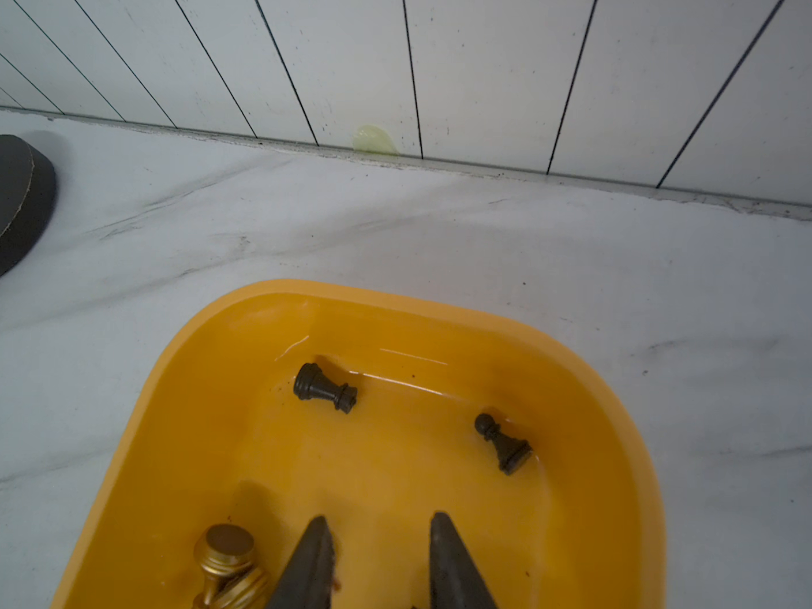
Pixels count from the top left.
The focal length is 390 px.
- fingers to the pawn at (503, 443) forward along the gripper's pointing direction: 6.2 centimetres
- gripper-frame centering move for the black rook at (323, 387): 2.6 centimetres to the left, then 2.0 centimetres down
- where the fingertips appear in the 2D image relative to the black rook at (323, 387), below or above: below
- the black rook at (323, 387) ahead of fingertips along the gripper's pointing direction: 8.5 centimetres
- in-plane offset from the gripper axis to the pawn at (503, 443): 5.3 centimetres to the right, then 2.9 centimetres down
